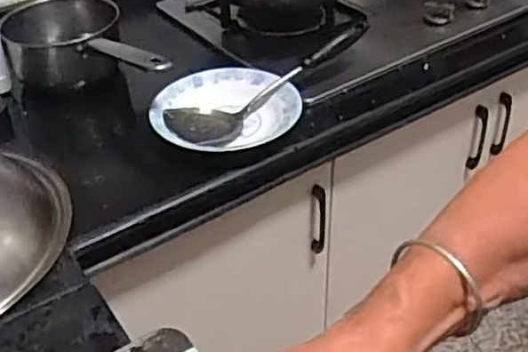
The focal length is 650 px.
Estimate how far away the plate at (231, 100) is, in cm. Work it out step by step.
Edge pixels: (148, 119), (302, 100)
True size ≈ 20.8 cm
Size in pixels = √((302 - 148)² + (119 - 100)²) = 155 px
Depth = focal length × true size / size in pixels = 650 × 20.8 / 155 = 87.2 cm
